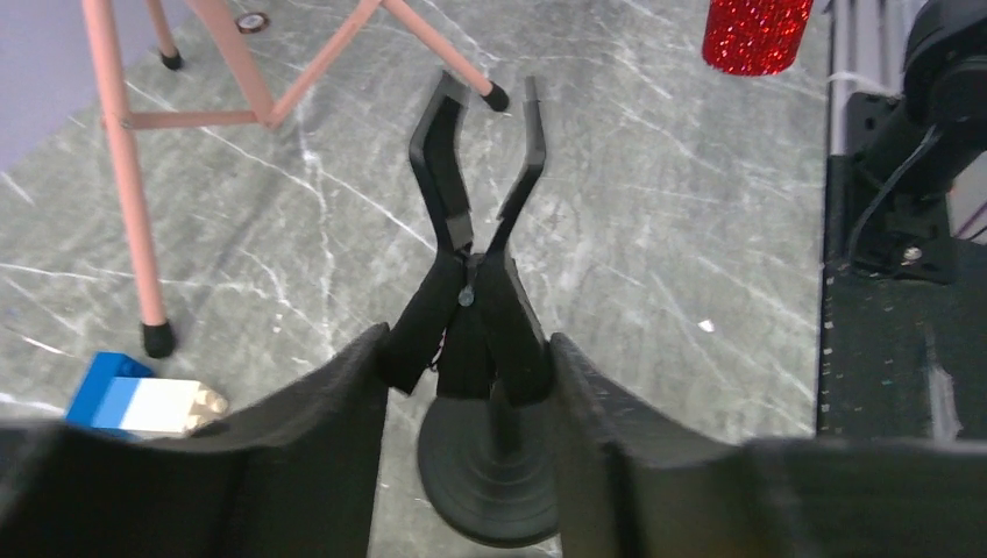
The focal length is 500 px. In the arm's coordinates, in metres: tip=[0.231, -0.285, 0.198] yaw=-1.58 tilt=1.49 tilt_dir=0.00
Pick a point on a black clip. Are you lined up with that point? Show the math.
Black clip: pixel (470, 305)
Spot straight below the gripper: (471, 341)
Gap right in the image ≈ 0.003 m
Gap up in the image ≈ -0.002 m
Image right, in the arm's axes = (cos(yaw), sin(yaw)) = (cos(-1.58), sin(-1.58)) = (-0.009, -1.000)
Image up, in the arm's axes = (-sin(yaw), cos(yaw)) = (1.000, -0.009)
Move = gap right × image right + gap up × image up = 0.003 × (-0.009, -1.000) + (-0.002) × (1.000, -0.009) = (-0.002, -0.003) m
Target = tip + move = (0.231, -0.285) + (-0.002, -0.003) = (0.229, -0.288) m
Length of the move = √((-0.002)² + (-0.003)²) = 0.004 m
Lined up (within 0.02 m)? 0.004 < 0.02, so yes
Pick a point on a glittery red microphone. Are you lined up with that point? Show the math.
Glittery red microphone: pixel (755, 28)
Spot straight below the gripper: (471, 341)
Gap right in the image ≈ 0.115 m
Gap up in the image ≈ 0.134 m
Image right, in the arm's axes = (cos(yaw), sin(yaw)) = (cos(-1.58), sin(-1.58)) = (-0.009, -1.000)
Image up, in the arm's axes = (-sin(yaw), cos(yaw)) = (1.000, -0.009)
Move = gap right × image right + gap up × image up = 0.115 × (-0.009, -1.000) + 0.134 × (1.000, -0.009) = (0.133, -0.116) m
Target = tip + move = (0.231, -0.285) + (0.133, -0.116) = (0.364, -0.401) m
Length of the move = √(0.133² + (-0.116)²) = 0.176 m
Lined up (within 0.02 m)? 0.176 ≥ 0.02, so no
